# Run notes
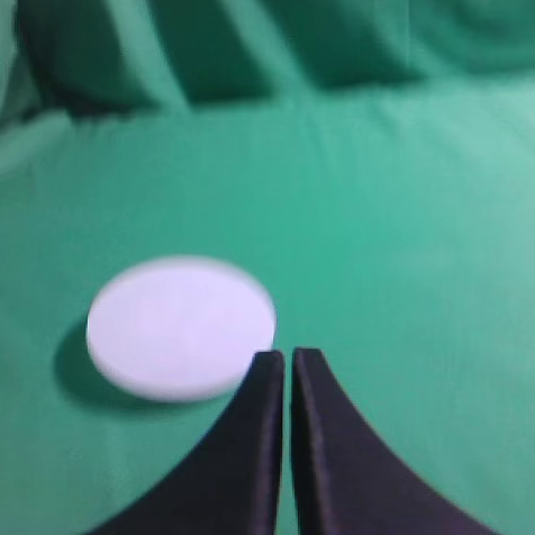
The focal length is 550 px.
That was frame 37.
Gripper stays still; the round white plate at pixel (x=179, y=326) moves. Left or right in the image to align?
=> Right.
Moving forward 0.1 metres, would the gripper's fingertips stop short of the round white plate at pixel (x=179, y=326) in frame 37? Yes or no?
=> Yes.
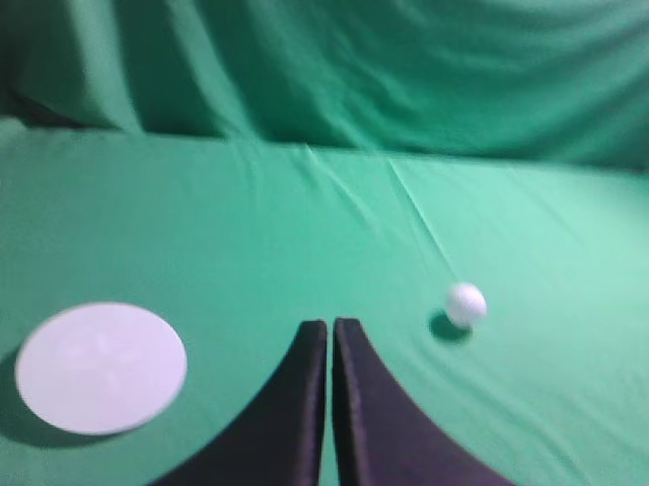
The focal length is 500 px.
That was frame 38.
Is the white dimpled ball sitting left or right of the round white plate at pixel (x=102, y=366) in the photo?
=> Right.
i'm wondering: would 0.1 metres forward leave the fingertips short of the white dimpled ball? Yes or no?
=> Yes.
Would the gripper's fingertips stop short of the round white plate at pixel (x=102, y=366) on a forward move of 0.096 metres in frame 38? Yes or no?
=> Yes.
